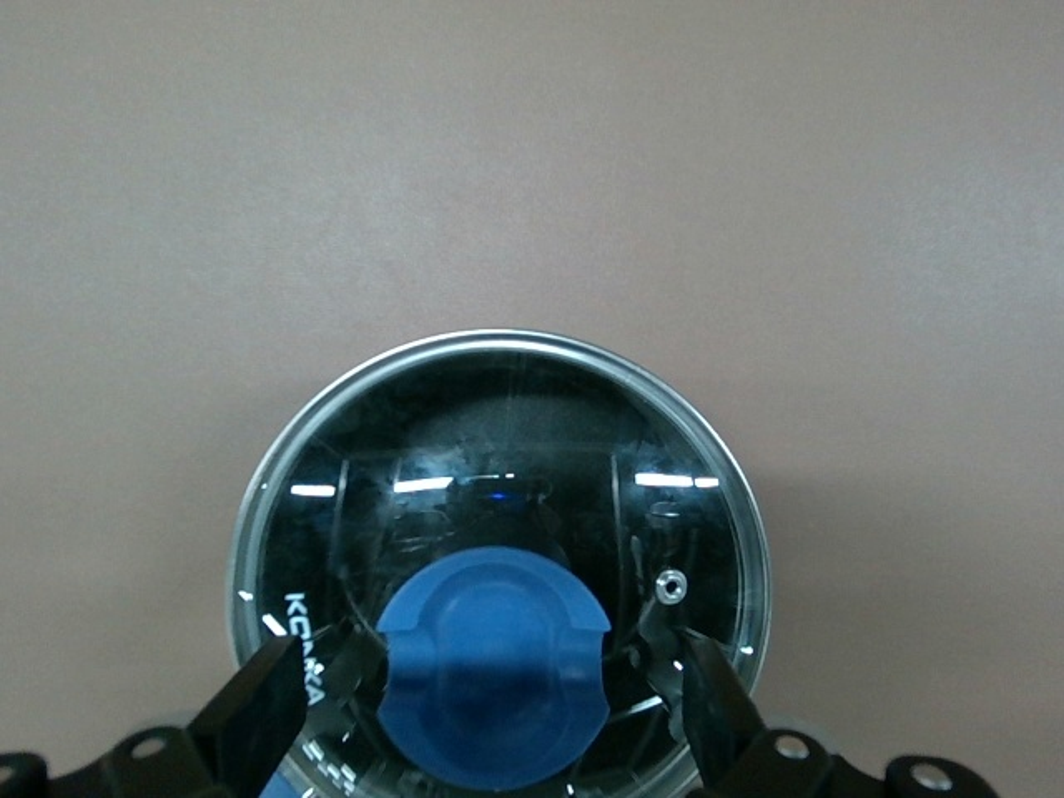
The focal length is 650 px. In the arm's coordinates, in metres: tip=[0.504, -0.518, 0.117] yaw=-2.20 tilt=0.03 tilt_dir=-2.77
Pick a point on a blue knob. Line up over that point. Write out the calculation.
Blue knob: pixel (491, 665)
Going straight down, the gripper lands at: (496, 649)
Gap right in the picture ≈ -0.001 m
Gap up in the picture ≈ -0.001 m
Picture right, in the arm's axes = (cos(yaw), sin(yaw)) = (cos(-2.20), sin(-2.20)) = (-0.589, -0.808)
Picture up, in the arm's axes = (-sin(yaw), cos(yaw)) = (0.808, -0.589)
Move = gap right × picture right + gap up × picture up = -0.001 × (-0.589, -0.808) + (-0.001) × (0.808, -0.589) = (0.000, 0.001) m
Target = tip + move = (0.504, -0.518) + (0.000, 0.001) = (0.504, -0.517) m
Length of the move = √(0.000² + 0.001²) = 0.001 m
Already lined up (within 0.02 m)? 0.001 < 0.02, so yes
